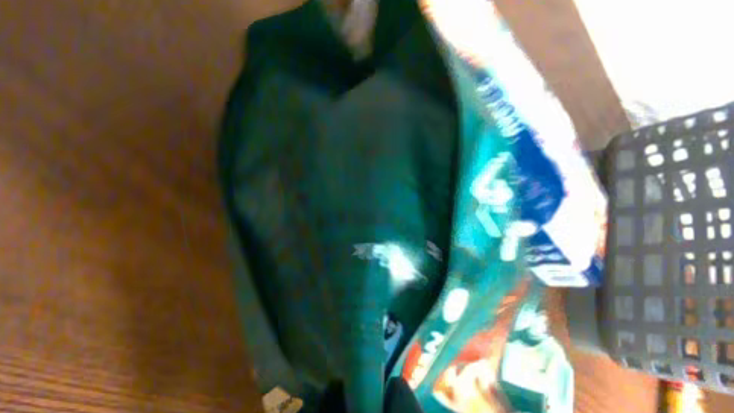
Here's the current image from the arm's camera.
- pixel column 190, row 305 distance from viewpoint: 17 centimeters.
- pixel column 610, row 3 or pixel column 649, row 192 in front: Pixel column 649, row 192.
- range to pixel column 183, row 278: 17 centimeters.
- distance from camera to pixel column 158, row 353: 16 centimeters.
